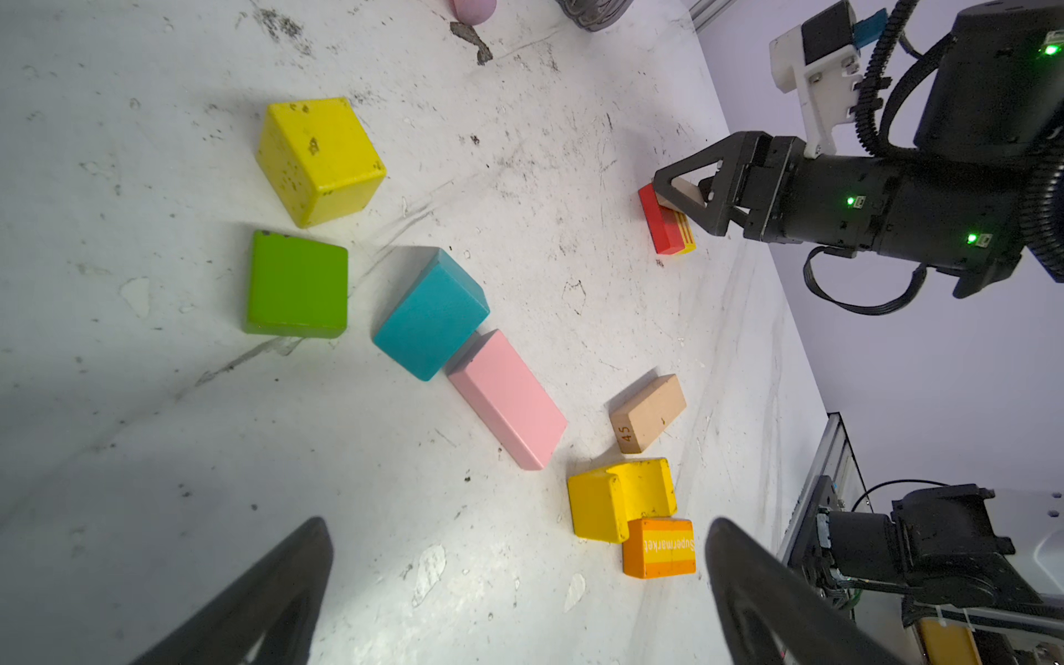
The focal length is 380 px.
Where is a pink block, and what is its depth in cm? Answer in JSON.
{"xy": [493, 379], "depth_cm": 17.1}
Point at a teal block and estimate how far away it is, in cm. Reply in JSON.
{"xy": [441, 310], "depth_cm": 15.6}
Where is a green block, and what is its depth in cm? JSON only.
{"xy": [297, 292], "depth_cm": 12.7}
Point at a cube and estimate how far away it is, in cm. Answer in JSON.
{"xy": [323, 167], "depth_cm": 12.8}
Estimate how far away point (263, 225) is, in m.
0.14
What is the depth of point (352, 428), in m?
0.14
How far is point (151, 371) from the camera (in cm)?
11.0
